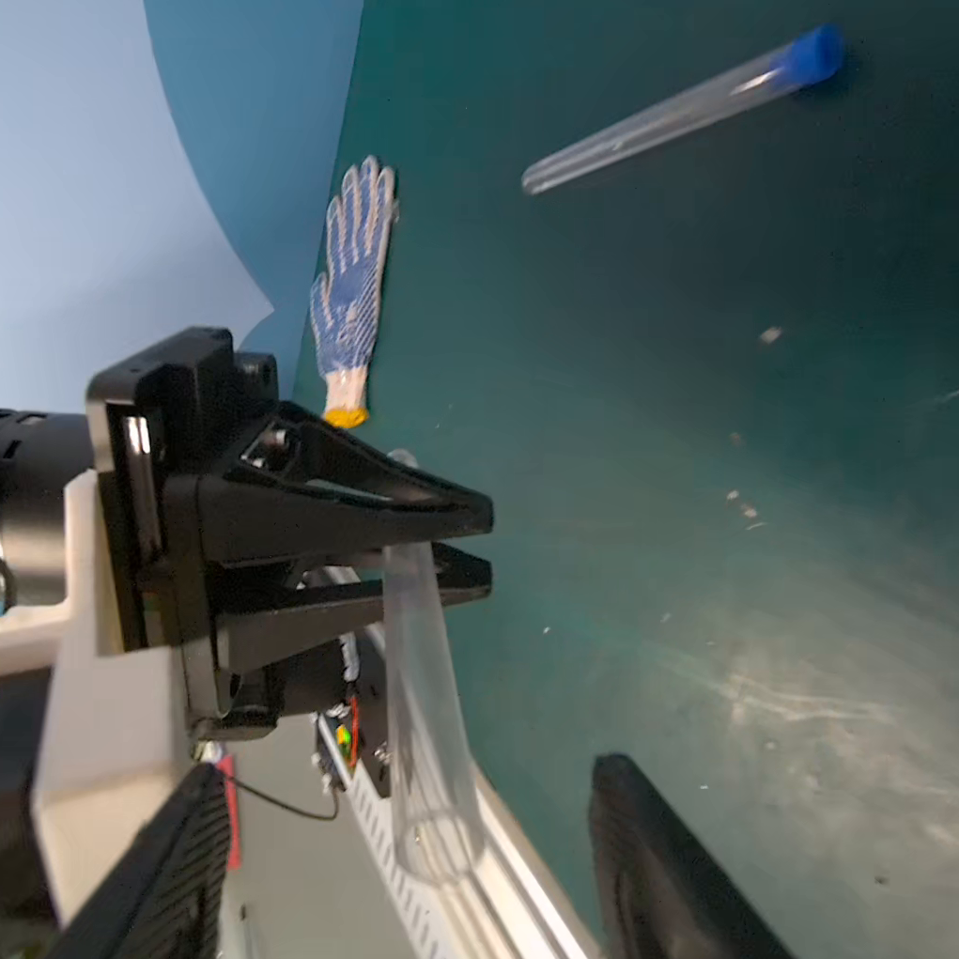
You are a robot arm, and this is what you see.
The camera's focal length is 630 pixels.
Left or right of the claw is the blue stopper seen at 816,52?

right

How much distance separates the camera from the blue stopper seen at 816,52? (Unit: meters)

About 0.214 m from the camera.

in gripper frame, up/down to the blue stopper seen at 816,52? (Unit: meters)

Should be 0.103 m up.

